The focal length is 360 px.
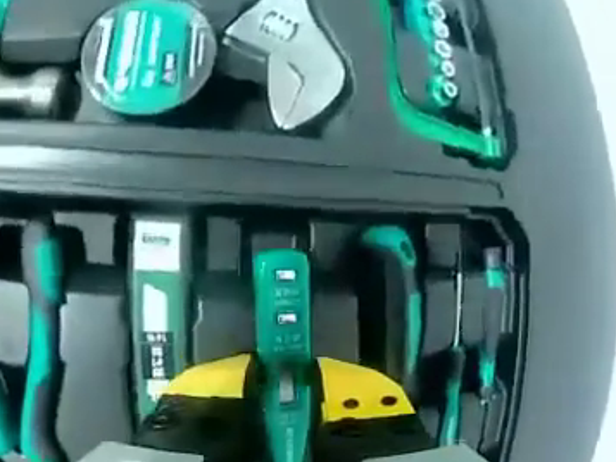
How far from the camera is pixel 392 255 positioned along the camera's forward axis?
0.495 ft

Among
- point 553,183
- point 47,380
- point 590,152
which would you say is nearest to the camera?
point 47,380

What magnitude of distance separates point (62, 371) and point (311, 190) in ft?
0.39

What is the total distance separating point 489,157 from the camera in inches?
6.83

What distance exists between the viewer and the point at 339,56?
5.75 inches

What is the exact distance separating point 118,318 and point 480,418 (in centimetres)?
18.6

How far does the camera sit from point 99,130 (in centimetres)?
11.0

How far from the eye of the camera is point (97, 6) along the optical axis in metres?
0.11

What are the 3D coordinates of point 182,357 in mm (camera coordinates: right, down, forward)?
(-45, 47, 122)

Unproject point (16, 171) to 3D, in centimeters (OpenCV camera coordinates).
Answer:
(-10.5, -1.9, 10.0)

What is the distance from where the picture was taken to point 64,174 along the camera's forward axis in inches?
4.18

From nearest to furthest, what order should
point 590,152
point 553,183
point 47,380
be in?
point 47,380 → point 553,183 → point 590,152

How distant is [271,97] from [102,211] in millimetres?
78

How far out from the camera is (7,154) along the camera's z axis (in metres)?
0.10

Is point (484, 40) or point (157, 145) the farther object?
point (484, 40)

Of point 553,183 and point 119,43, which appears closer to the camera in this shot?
point 119,43

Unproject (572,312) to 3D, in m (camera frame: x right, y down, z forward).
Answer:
(0.203, 0.069, 0.223)

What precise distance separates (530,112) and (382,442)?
24.2cm

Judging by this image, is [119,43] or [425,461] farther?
[119,43]

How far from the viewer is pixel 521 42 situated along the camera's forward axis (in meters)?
0.23

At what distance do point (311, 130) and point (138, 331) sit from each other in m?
0.10

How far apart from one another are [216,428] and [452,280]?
0.13 m

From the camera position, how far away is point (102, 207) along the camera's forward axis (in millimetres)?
117
